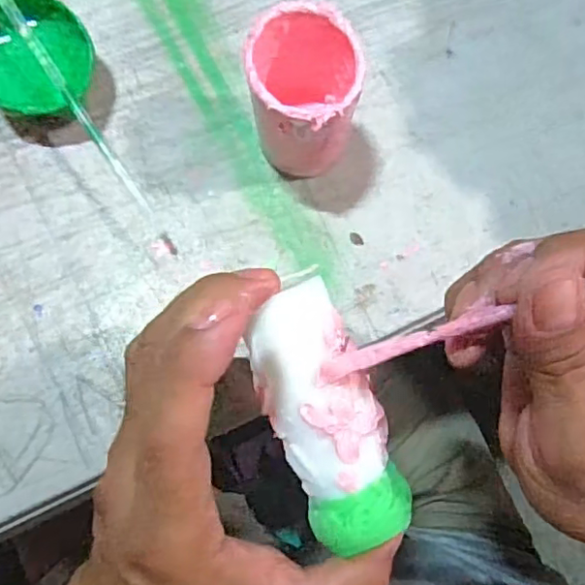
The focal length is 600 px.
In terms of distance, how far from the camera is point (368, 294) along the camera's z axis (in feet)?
1.032

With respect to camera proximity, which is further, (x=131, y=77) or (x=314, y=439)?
(x=131, y=77)

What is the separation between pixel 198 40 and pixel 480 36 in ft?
0.500

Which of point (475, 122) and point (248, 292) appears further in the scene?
point (475, 122)

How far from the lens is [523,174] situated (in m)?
0.332

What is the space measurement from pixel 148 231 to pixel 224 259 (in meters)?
0.038

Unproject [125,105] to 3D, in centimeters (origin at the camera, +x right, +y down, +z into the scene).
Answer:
(-8.0, -8.9, 33.7)

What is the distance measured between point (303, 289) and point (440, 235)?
0.427 feet

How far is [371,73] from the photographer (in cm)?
34.5

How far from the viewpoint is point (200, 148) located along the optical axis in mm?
332

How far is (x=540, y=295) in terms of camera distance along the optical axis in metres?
0.174

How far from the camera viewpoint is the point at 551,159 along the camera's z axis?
33.6 centimetres

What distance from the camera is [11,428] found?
29.4 cm

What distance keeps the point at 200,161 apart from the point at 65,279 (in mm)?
89

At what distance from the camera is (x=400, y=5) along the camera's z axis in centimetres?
35.6

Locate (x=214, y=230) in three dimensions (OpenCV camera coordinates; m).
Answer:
(-0.036, -0.027, 0.321)

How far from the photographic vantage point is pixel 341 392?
0.717 ft

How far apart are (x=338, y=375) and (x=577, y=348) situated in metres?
0.081

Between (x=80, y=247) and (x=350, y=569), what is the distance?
0.665 ft

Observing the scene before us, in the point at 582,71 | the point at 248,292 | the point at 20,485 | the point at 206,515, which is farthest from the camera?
the point at 582,71

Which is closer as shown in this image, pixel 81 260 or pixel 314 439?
pixel 314 439

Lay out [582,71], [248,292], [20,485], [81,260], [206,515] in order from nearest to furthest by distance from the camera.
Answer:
[206,515]
[248,292]
[20,485]
[81,260]
[582,71]

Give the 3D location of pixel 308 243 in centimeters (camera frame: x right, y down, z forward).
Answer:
(1.1, -2.2, 32.1)
